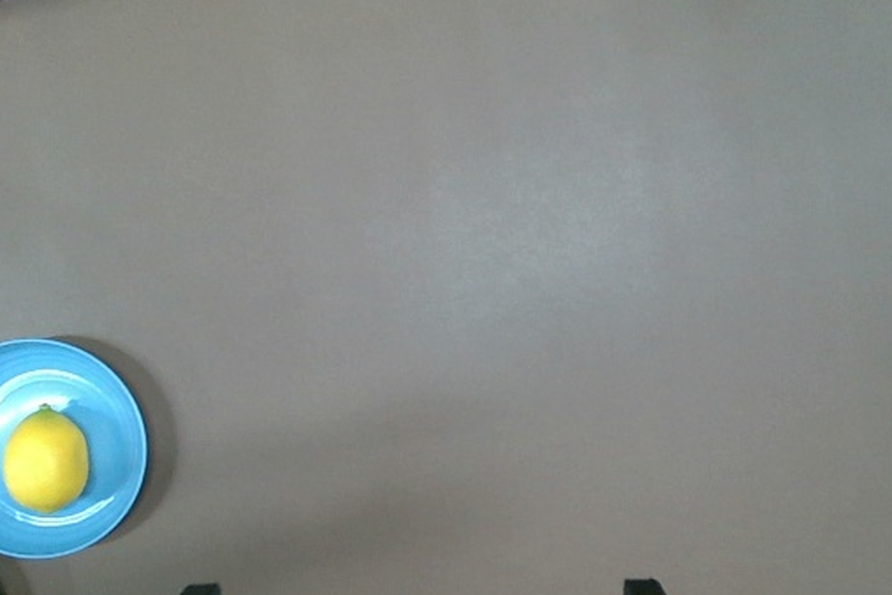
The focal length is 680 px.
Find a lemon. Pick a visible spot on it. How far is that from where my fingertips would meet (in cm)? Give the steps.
Where the fingertips would meet: pixel (425, 590), depth ≈ 16.4 cm
Lemon: pixel (46, 467), depth ≈ 56.8 cm
Forward = object depth - fingertip depth = 56.8 - 16.4 = 40.4 cm
Right of the fingertips ≈ -34.5 cm
Down from the fingertips ≈ 4.5 cm
Distance = sqrt(forward^2 + right^2 + down^2) = sqrt(40.4^2 + (-34.5)^2 + 4.5^2) = 53.3 cm
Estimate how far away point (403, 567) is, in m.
0.638
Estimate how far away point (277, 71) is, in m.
0.619
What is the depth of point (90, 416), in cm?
61.5
